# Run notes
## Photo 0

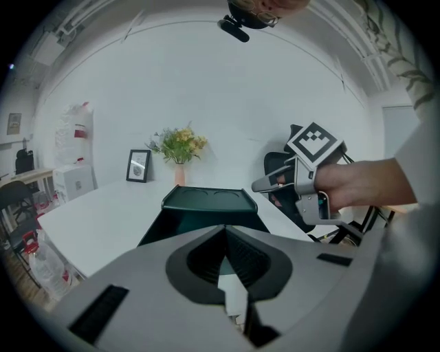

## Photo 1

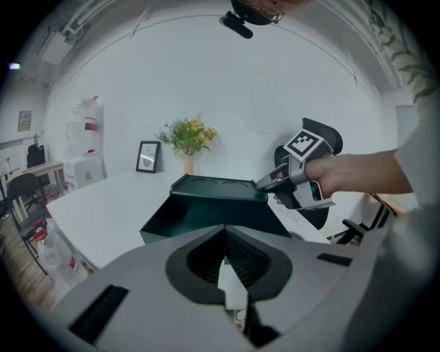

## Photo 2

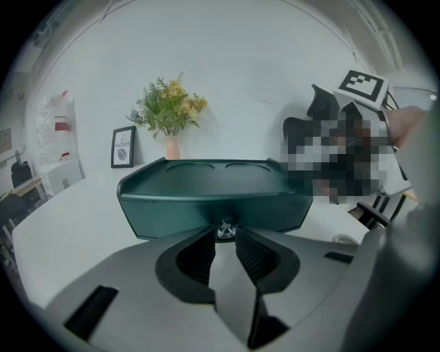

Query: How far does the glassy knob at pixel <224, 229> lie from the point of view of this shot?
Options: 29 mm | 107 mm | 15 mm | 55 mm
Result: 107 mm
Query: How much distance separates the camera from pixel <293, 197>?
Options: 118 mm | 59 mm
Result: 118 mm
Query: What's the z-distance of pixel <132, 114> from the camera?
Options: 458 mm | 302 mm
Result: 302 mm
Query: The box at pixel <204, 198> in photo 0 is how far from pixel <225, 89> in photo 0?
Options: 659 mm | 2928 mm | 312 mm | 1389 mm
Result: 659 mm
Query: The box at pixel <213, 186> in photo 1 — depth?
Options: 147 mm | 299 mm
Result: 299 mm
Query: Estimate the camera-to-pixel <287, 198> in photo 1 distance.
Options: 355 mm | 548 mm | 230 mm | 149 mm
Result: 230 mm
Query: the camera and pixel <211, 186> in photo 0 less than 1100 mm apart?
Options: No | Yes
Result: Yes
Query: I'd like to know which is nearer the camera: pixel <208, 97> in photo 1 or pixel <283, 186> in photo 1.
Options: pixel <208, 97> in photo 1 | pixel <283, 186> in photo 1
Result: pixel <283, 186> in photo 1
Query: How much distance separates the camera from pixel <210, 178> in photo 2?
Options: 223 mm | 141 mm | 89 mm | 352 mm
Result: 141 mm
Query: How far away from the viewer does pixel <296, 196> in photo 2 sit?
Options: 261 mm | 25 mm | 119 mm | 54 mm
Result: 119 mm
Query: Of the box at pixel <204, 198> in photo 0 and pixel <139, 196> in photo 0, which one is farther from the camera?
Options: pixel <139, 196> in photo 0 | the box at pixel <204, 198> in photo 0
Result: pixel <139, 196> in photo 0
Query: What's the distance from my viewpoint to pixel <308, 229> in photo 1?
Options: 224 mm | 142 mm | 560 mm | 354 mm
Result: 224 mm
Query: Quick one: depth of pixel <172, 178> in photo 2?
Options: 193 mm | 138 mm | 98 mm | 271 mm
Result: 138 mm
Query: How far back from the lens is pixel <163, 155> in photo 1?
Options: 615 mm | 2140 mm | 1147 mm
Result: 615 mm
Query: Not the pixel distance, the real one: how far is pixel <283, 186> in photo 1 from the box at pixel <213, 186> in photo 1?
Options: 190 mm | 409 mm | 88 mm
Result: 190 mm
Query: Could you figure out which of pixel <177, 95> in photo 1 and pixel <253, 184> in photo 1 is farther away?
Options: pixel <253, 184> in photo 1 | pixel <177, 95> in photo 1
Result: pixel <177, 95> in photo 1
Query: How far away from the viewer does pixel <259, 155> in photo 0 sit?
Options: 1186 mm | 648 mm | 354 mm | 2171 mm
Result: 648 mm
